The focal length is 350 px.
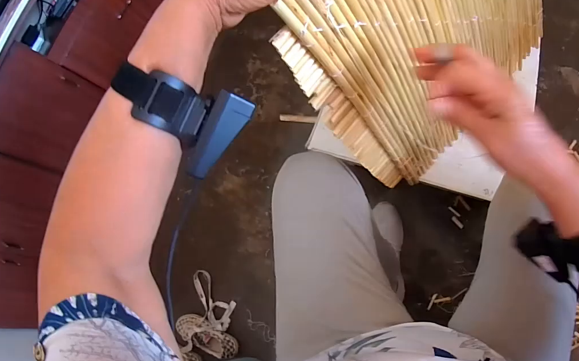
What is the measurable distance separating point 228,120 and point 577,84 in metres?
0.977

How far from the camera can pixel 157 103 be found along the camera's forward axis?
21.5cm

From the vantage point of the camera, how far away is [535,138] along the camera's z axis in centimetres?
20.1

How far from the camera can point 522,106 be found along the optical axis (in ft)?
0.665

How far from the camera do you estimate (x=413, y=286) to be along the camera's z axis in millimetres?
788

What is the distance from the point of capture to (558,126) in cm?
70.7

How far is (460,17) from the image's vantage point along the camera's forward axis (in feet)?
1.208

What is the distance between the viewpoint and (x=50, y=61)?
0.802 m

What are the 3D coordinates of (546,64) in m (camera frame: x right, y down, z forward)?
(0.720, -0.347, 0.761)

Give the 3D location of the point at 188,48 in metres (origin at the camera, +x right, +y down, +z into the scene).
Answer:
(-0.067, -0.088, 0.215)

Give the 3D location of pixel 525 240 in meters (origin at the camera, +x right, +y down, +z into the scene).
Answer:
(0.217, 0.053, 0.267)

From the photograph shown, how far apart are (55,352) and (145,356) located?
0.060 meters

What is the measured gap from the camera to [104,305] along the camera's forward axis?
0.194 metres

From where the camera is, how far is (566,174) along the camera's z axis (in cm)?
19.6
